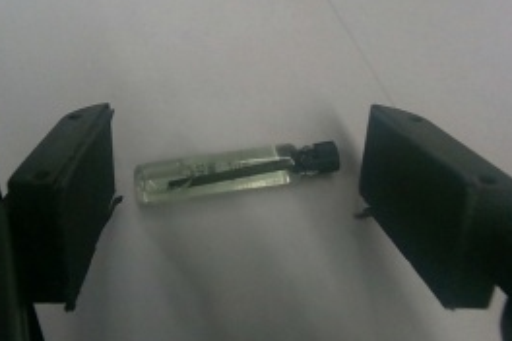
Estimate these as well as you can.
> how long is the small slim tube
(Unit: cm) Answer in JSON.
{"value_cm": 5.0}
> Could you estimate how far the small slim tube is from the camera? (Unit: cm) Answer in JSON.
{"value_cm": 10.6}
